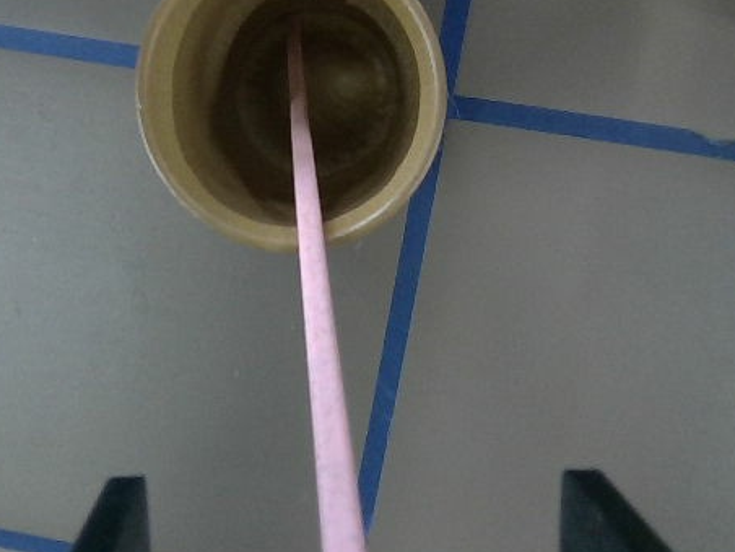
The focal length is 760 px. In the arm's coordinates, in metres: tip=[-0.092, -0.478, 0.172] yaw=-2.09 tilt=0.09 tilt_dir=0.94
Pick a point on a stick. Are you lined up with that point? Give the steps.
Stick: pixel (321, 370)
Spot straight below the gripper: (350, 495)
Offset right in the image ≈ -0.006 m
Offset up in the image ≈ 0.025 m
Image right, in the arm's axes = (cos(yaw), sin(yaw)) = (cos(-2.09), sin(-2.09)) = (-0.496, -0.868)
Image up, in the arm's axes = (-sin(yaw), cos(yaw)) = (0.868, -0.496)
Move = offset right × image right + offset up × image up = -0.006 × (-0.496, -0.868) + 0.025 × (0.868, -0.496) = (0.025, -0.007) m
New position = tip + move = (-0.092, -0.478) + (0.025, -0.007) = (-0.067, -0.485) m
Length of the move = √(0.025² + (-0.007)²) = 0.026 m
Lined up (within 0.02 m)? 0.026 ≥ 0.02, so no
